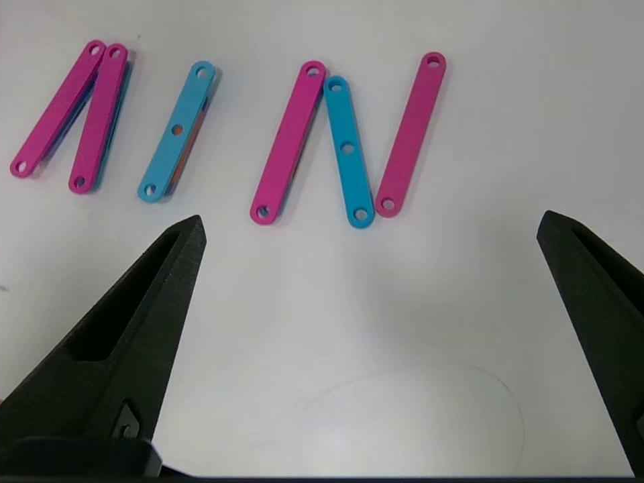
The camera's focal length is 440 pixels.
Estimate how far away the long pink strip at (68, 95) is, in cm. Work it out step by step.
Physical size: about 12.8 cm
Edges: (17, 176), (102, 43)
Size in the image = sqrt((102 - 17)^2 + (176 - 43)^2) = 158 px
Distance from the camera = focal length * physical size / size in the image = 440 * 12.8 / 158 = 35.6 cm
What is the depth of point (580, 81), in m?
0.300
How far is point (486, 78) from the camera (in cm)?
31.1
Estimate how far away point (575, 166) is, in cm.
28.7
